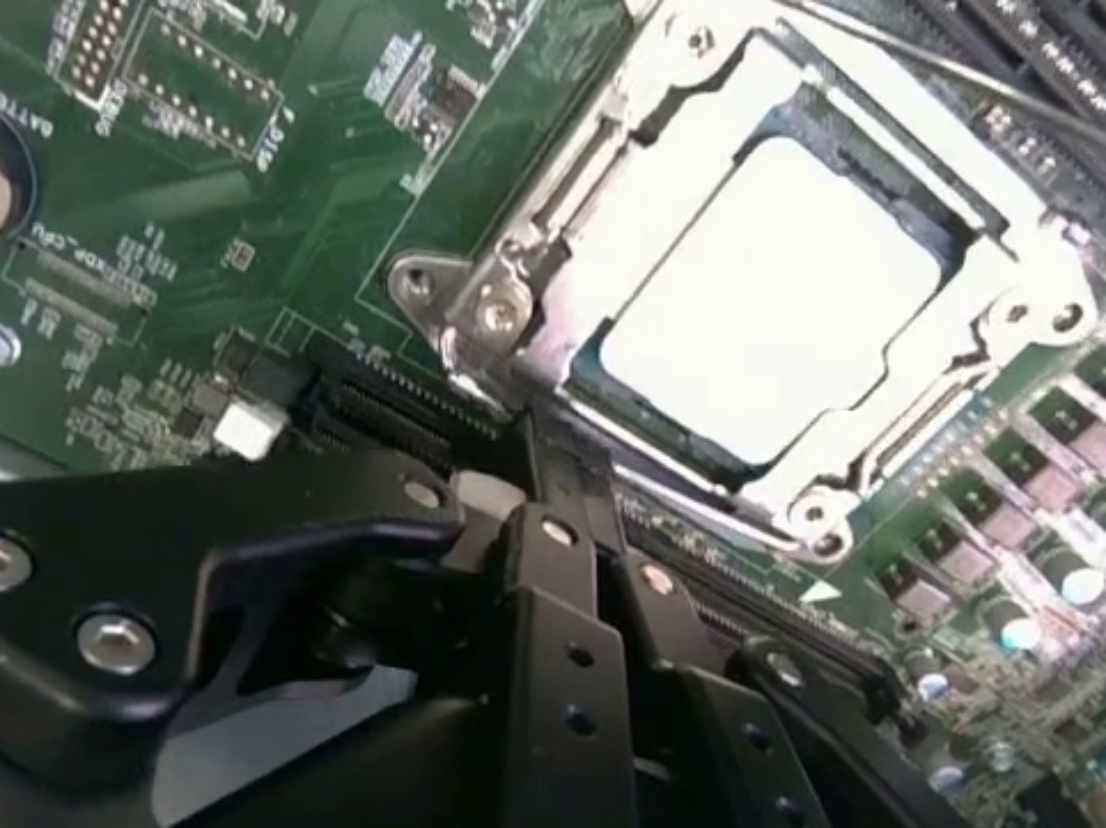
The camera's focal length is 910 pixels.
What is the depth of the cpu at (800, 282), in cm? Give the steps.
Real span ≈ 4.4 cm
Edge pixels: (687, 426), (868, 198)
Apparent span = sqrt((868 - 687)^2 + (426 - 198)^2) = 291 px
Depth = focal length * real span / apparent span = 910 * 4.4 / 291 = 13.8 cm
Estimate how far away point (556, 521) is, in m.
0.13
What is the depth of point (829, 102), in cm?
13.2
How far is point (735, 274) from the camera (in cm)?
14.0
